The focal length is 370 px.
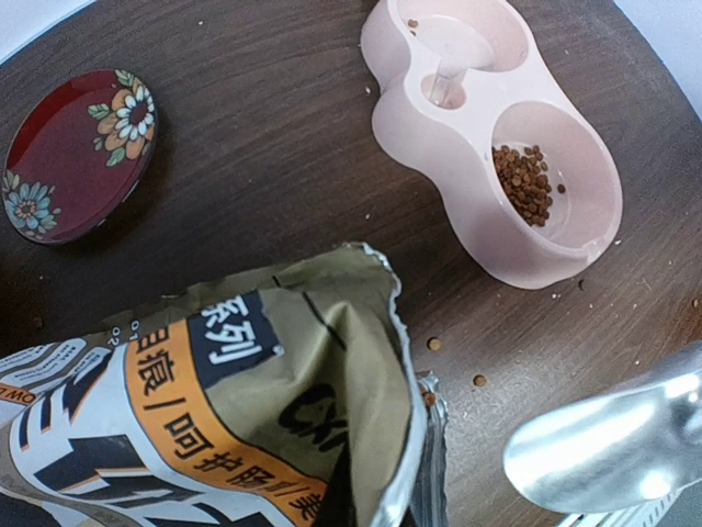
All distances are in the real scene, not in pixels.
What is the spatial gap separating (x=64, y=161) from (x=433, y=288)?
0.317 metres

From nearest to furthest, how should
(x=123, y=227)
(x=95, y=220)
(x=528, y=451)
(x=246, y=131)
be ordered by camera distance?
1. (x=528, y=451)
2. (x=95, y=220)
3. (x=123, y=227)
4. (x=246, y=131)

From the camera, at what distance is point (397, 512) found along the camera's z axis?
0.062 metres

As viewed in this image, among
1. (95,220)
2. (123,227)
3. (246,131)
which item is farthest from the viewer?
(246,131)

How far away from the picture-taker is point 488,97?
9.43 inches

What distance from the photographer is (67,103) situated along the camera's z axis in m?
0.230

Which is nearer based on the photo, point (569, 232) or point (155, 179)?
point (155, 179)

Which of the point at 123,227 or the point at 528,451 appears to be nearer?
the point at 528,451

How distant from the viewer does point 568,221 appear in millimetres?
282

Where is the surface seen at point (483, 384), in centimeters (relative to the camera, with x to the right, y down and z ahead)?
(9.1, 8.2, 25.6)

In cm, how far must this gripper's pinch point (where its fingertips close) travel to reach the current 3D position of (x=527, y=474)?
6.9

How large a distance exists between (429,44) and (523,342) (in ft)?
0.895

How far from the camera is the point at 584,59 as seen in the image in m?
0.340

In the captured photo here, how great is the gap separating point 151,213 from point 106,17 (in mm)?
257

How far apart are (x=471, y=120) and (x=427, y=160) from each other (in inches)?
1.79

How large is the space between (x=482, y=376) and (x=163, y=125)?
31.6 centimetres

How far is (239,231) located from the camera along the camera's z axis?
249mm

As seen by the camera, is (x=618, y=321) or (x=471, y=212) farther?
(x=618, y=321)

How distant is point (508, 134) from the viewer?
278 millimetres

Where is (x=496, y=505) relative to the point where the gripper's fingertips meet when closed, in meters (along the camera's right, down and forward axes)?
(0.108, 0.132, 0.149)

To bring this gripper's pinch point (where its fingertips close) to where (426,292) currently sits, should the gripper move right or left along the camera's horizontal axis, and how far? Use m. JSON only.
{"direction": "right", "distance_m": 0.046}

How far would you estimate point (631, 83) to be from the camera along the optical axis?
1.152ft

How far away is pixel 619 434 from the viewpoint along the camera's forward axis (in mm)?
96

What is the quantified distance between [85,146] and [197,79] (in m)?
0.111

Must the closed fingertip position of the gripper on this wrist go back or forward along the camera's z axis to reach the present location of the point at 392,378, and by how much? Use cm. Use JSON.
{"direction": "back", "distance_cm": 2.1}

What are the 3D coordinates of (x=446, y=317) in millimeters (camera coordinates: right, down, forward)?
(63, 31, 261)

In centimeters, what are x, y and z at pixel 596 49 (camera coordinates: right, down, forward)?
(30.6, -29.1, 35.0)
